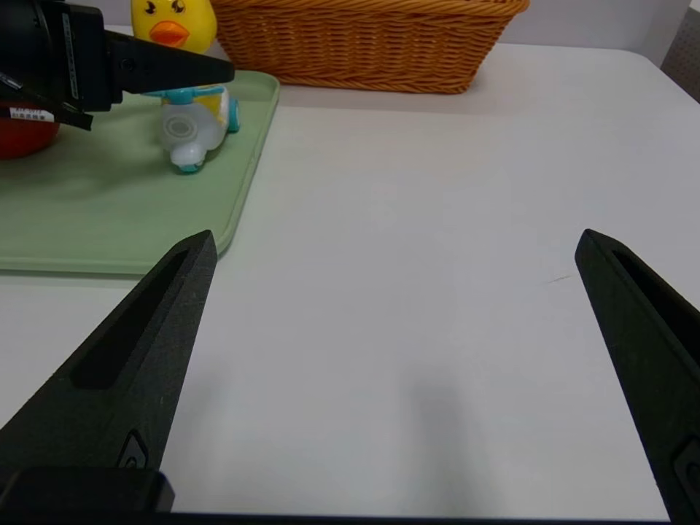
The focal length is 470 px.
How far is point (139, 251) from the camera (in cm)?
27.2
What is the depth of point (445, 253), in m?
0.283
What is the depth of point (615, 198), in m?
0.331
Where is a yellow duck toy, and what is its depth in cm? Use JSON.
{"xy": [173, 22], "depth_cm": 28.1}
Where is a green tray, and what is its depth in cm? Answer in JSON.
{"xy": [82, 208], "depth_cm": 29.9}
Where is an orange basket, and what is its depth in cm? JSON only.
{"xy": [410, 46], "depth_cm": 40.6}
